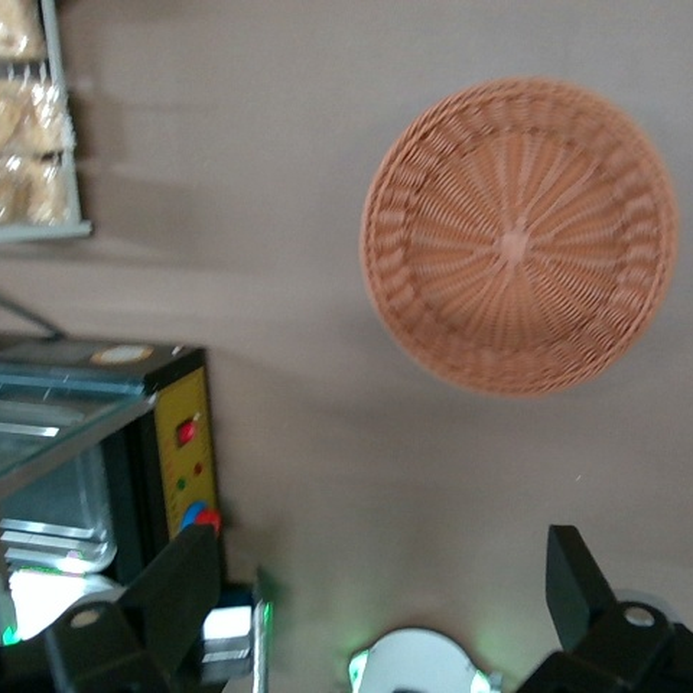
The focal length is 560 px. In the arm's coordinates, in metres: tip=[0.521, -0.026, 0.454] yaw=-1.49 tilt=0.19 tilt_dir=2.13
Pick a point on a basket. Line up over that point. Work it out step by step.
Basket: at (519, 238)
Spot straight below the gripper: (484, 300)
Error right in the picture ~ 0.034 m
Error up in the picture ~ 0.062 m
Picture right, in the arm's axes = (cos(yaw), sin(yaw)) = (cos(-1.49), sin(-1.49)) = (0.081, -0.997)
Picture up, in the arm's axes = (-sin(yaw), cos(yaw)) = (0.997, 0.081)
Move = error right * picture right + error up * picture up = 0.034 * (0.081, -0.997) + 0.062 * (0.997, 0.081) = (0.065, -0.029) m
Goal = tip + move = (0.521, -0.026) + (0.065, -0.029) = (0.586, -0.055) m
Length of the move = sqrt(0.065**2 + (-0.029)**2) = 0.071 m
Lined up before moving (within 0.02 m)? 0.071 >= 0.02, so no
